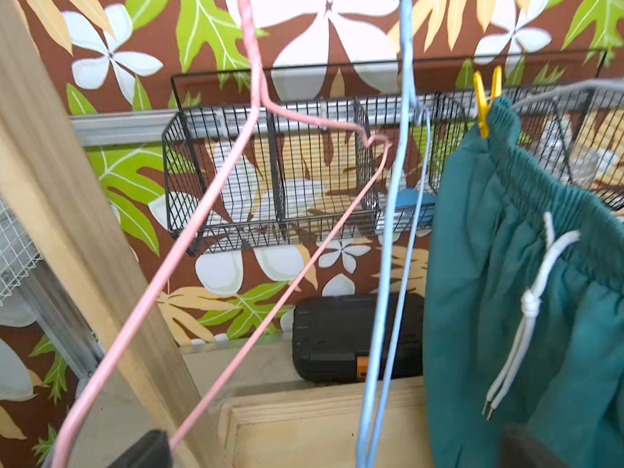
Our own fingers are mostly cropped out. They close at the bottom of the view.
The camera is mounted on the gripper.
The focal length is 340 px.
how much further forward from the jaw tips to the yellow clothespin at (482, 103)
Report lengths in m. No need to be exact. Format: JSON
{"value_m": 0.28}
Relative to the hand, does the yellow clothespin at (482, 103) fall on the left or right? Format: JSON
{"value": "right"}
